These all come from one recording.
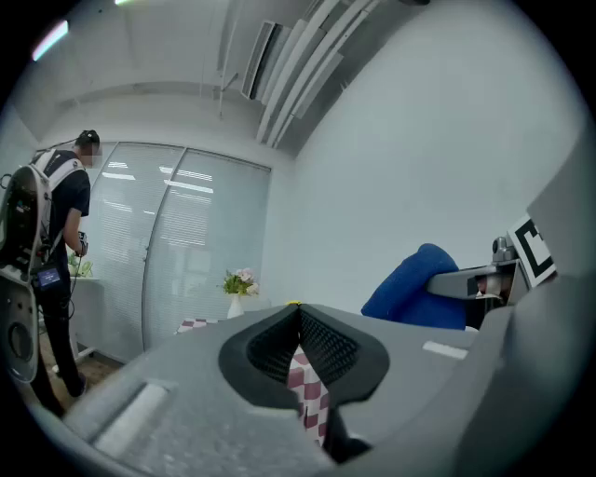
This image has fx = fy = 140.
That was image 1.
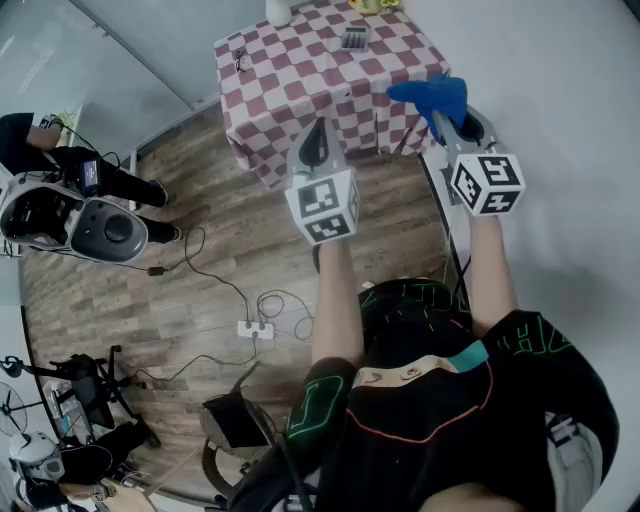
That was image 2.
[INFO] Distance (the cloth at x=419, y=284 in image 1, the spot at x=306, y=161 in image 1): 158.4cm
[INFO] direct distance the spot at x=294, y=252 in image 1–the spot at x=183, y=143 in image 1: 181.1cm
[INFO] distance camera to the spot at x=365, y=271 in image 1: 60.9cm
